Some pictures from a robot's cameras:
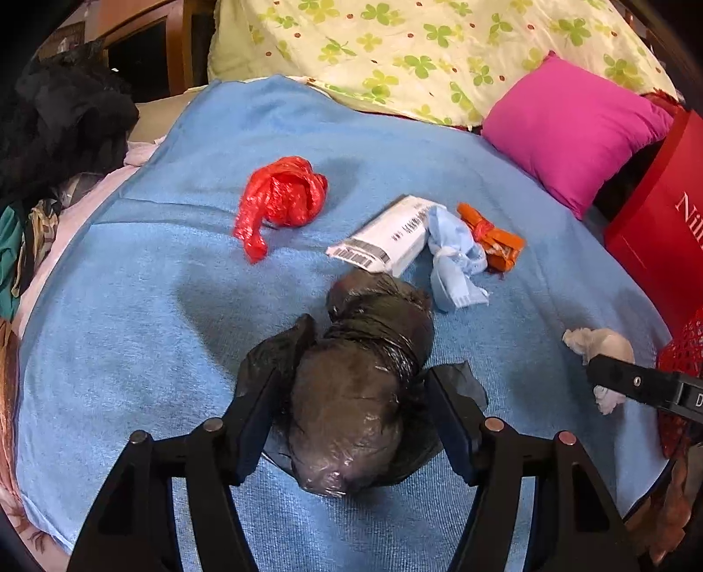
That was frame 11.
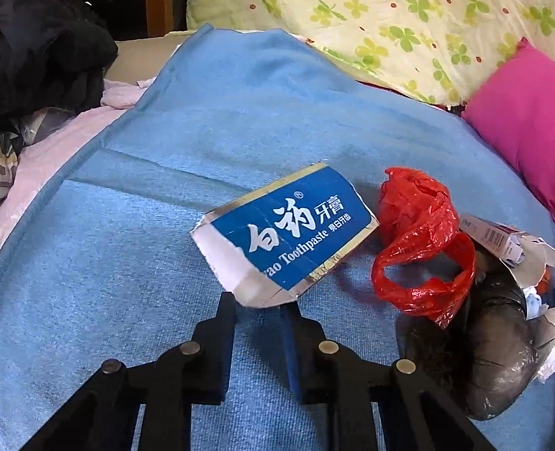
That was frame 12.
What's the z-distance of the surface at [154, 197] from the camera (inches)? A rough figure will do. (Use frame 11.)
9 in
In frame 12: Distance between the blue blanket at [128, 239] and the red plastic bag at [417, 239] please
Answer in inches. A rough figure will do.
7 in
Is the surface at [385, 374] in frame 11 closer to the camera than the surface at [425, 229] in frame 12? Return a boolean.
true
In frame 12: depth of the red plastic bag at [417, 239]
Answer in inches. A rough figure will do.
5 in
